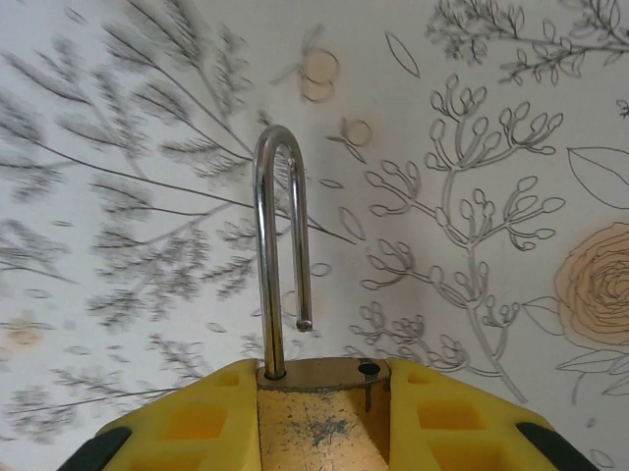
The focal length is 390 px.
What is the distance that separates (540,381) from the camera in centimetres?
12.1

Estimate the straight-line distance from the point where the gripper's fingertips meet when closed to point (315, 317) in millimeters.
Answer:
30

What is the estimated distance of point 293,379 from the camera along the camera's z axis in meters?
0.081

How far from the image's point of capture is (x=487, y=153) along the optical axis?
0.105 meters

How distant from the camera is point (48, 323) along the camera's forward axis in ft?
0.426

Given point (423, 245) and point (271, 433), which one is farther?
point (423, 245)

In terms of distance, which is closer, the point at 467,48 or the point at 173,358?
the point at 467,48

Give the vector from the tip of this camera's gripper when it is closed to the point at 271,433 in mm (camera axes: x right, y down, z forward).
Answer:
(-10, 5, -16)

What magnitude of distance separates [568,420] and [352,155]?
11.1 cm

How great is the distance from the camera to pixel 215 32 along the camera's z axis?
0.103 meters

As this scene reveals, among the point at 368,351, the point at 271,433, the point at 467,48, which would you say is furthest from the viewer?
the point at 368,351

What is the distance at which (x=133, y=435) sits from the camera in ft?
0.202

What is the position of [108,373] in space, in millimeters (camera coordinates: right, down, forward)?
(-73, 48, 133)

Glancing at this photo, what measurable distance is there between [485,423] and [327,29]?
97mm

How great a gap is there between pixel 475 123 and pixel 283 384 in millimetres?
82

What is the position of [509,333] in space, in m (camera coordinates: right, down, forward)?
(0.059, 0.030, 0.118)

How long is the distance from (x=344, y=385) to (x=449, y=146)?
0.069m

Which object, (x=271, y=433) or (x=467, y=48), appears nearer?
(x=271, y=433)

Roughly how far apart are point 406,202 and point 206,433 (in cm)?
7.6

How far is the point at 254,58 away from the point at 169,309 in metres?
0.082

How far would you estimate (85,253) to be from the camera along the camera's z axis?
0.122 metres

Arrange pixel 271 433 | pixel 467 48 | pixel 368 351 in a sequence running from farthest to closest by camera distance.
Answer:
pixel 368 351
pixel 467 48
pixel 271 433

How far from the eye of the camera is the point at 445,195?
10.9 centimetres

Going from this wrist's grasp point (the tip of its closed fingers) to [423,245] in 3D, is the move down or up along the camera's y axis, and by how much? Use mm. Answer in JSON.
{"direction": "up", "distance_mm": 32}

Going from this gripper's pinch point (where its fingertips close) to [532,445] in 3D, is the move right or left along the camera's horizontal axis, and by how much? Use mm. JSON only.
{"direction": "right", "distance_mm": 31}

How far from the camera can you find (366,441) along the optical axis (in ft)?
0.256

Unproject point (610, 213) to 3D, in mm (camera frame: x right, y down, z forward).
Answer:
(82, -6, 106)
